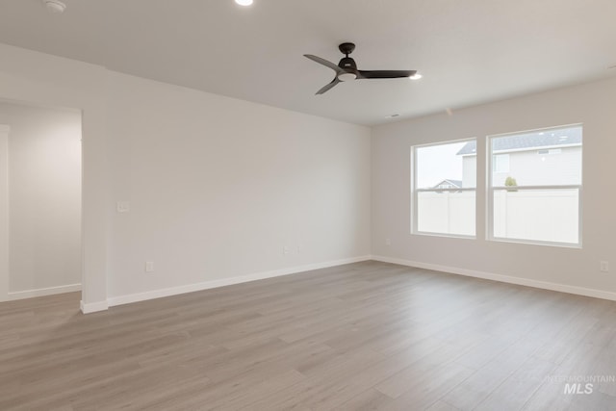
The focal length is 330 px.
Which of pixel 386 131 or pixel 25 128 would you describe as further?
pixel 386 131

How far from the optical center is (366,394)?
2.08m

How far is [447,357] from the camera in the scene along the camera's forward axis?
256 centimetres

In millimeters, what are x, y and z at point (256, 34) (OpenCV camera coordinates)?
(-466, -1550, 2969)

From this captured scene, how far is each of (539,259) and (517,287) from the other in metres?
0.51

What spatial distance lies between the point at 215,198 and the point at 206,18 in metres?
2.48

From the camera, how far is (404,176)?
20.6 ft

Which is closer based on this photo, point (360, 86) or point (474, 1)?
point (474, 1)

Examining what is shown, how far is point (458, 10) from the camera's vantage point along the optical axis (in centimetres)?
259

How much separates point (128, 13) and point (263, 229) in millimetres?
3288

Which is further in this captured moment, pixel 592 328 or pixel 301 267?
pixel 301 267

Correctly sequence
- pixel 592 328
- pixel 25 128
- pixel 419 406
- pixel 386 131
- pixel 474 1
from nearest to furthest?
1. pixel 419 406
2. pixel 474 1
3. pixel 592 328
4. pixel 25 128
5. pixel 386 131

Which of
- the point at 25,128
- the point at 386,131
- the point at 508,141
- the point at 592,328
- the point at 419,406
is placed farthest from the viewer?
the point at 386,131

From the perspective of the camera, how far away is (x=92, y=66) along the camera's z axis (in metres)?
3.61

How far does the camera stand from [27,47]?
10.6ft

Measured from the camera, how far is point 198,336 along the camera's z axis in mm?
2963

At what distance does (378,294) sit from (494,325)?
55.9 inches

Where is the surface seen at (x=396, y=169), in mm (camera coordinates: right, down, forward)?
(1725, -697, 6426)

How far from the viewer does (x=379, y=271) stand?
5.64 metres

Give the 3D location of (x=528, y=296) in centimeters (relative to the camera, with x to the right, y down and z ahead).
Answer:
(279, 116, 415)

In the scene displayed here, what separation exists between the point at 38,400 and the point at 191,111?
11.4 feet

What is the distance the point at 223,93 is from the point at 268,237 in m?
2.25

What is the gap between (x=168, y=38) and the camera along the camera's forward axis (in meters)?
3.05
